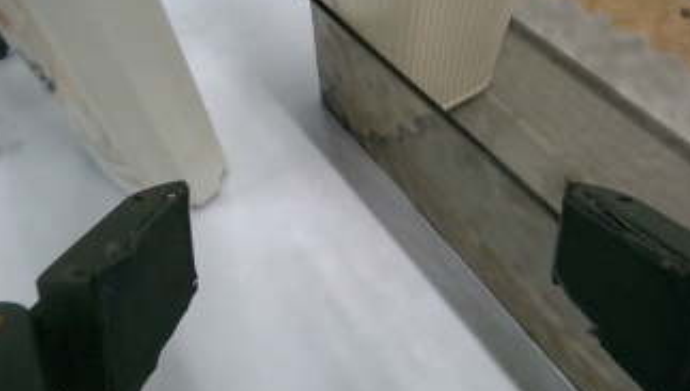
<question>Figure out whether the spot at pixel (400, 349) or the spot at pixel (490, 139) is nearer the camera.</question>
<answer>The spot at pixel (400, 349)</answer>
<question>Check: the spot at pixel (124, 86) nearer than 300 mm to camera? Write 1 for yes and 0 for no.</question>
<answer>1</answer>
<question>Depth to the spot at pixel (468, 368), please.</question>
<answer>Around 198 mm</answer>
<question>Check whether the spot at pixel (483, 13) lies at a greater depth than the spot at pixel (503, 135). Write 1 for yes and 0 for no.</question>
<answer>0</answer>
